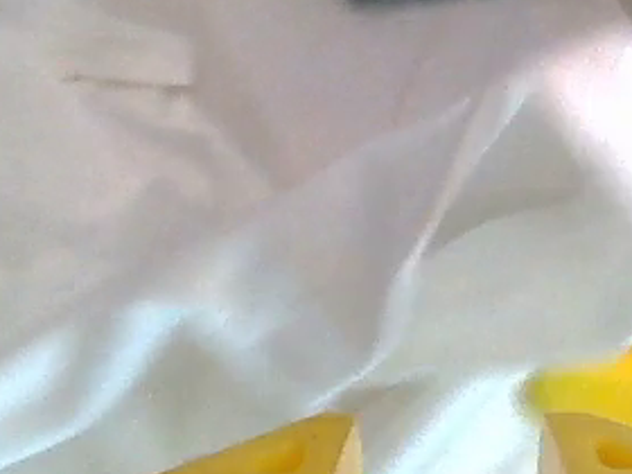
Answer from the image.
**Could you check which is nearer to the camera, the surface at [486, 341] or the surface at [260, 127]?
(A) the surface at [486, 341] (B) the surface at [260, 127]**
A

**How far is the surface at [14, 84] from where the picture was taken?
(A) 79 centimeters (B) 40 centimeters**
B

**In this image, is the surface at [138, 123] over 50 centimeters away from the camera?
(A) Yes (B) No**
B

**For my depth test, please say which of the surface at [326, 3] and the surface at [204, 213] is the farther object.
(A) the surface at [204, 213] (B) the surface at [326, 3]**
B

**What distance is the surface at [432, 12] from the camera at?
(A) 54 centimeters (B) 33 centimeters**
A

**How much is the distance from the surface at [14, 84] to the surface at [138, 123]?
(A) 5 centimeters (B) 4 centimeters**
A

